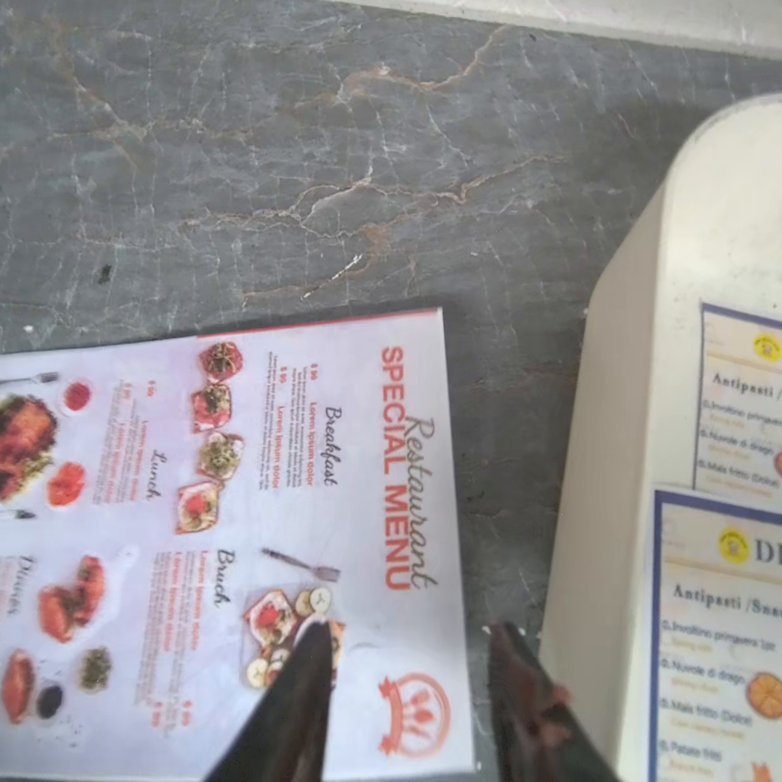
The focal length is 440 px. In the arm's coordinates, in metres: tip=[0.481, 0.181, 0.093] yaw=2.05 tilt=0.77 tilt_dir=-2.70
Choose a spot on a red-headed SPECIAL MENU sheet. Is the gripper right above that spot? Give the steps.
Red-headed SPECIAL MENU sheet: pixel (202, 492)
Where the gripper would land: (412, 598)
Gap right in the image: about -0.084 m
Gap up in the image: about 0.037 m
Image right, in the arm's axes = (cos(yaw), sin(yaw)) = (cos(2.05), sin(2.05)) = (-0.461, 0.887)
Image up, in the arm's axes = (-sin(yaw), cos(yaw)) = (-0.887, -0.461)
Move = gap right * image right + gap up * image up = -0.084 * (-0.461, 0.887) + 0.037 * (-0.887, -0.461) = (0.006, -0.092) m
New position = tip + move = (0.481, 0.181) + (0.006, -0.092) = (0.487, 0.089) m
Distance to move = sqrt(0.006^2 + (-0.092)^2) = 0.092 m
Lined up (within 0.02 m)? 0.092 >= 0.02, so no
